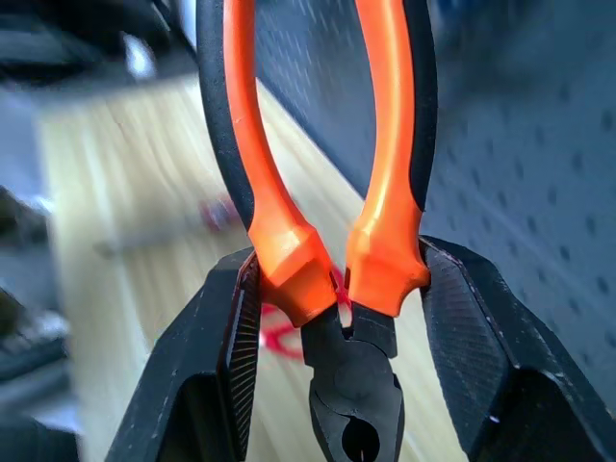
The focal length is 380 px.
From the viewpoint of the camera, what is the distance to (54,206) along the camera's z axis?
0.390 meters

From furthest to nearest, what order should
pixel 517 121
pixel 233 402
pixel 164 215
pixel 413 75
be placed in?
1. pixel 164 215
2. pixel 517 121
3. pixel 413 75
4. pixel 233 402

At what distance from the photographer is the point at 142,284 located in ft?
1.070

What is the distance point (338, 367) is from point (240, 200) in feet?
0.149

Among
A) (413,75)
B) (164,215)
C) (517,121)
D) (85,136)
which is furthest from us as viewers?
(85,136)

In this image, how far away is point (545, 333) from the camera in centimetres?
6.3

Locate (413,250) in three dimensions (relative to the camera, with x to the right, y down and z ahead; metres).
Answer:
(0.025, 0.005, 0.088)

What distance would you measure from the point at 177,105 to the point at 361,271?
0.495 metres

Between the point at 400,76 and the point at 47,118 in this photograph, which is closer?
the point at 400,76

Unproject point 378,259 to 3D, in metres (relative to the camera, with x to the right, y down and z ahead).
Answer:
(0.017, 0.007, 0.086)

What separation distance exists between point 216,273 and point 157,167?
0.384m

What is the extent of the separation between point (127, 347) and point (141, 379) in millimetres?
258

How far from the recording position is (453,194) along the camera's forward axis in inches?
11.41

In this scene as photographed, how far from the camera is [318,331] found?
0.091 meters

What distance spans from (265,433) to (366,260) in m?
0.211

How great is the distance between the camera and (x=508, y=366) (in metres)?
0.060

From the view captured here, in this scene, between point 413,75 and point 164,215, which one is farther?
point 164,215

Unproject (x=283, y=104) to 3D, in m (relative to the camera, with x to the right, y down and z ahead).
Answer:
(-0.027, -0.173, 0.521)

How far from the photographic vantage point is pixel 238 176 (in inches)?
3.36

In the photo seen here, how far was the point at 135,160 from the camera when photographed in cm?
43.6

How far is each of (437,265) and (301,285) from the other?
3.2 centimetres

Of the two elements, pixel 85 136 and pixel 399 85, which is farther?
pixel 85 136

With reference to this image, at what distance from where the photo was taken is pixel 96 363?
0.916ft
